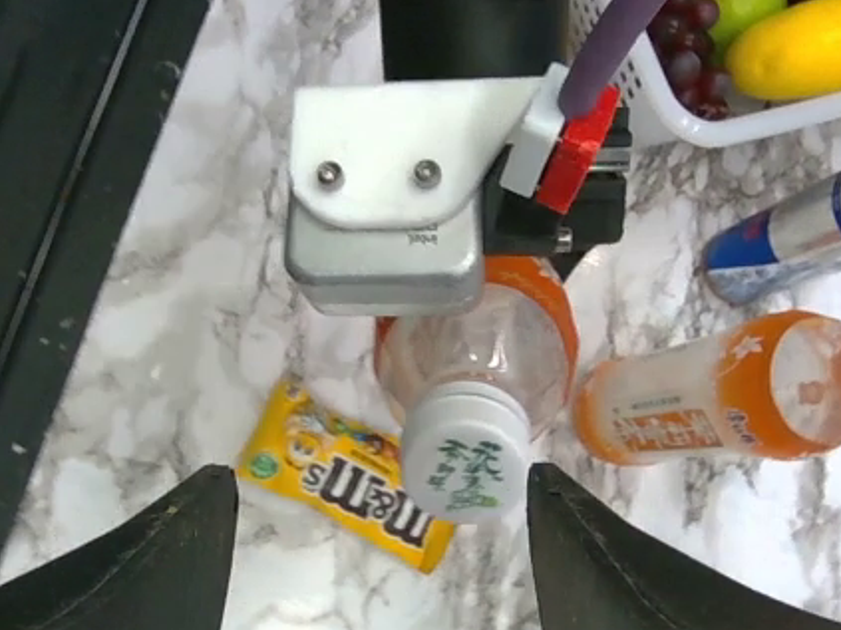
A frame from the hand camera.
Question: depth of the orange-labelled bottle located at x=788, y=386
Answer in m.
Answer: approx. 0.310 m

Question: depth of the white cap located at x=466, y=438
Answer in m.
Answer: approx. 0.170 m

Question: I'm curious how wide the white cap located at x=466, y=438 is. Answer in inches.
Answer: approx. 1.1 in

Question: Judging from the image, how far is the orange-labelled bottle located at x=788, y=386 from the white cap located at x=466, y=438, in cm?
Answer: approx. 19.7 cm

